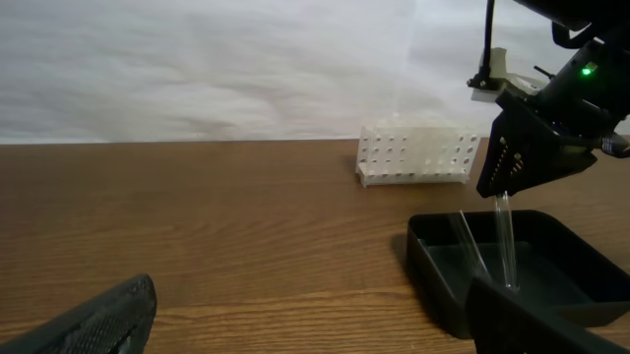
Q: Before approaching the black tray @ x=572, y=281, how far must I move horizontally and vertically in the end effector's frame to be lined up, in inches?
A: 10.7 right, 7.0 down
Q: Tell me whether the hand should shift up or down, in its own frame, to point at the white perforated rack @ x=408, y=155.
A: down
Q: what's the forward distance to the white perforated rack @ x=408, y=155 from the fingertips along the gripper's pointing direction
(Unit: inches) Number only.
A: 15.3
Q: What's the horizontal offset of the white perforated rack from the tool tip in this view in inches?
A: 5.0 right
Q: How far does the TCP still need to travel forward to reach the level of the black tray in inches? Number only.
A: 8.0
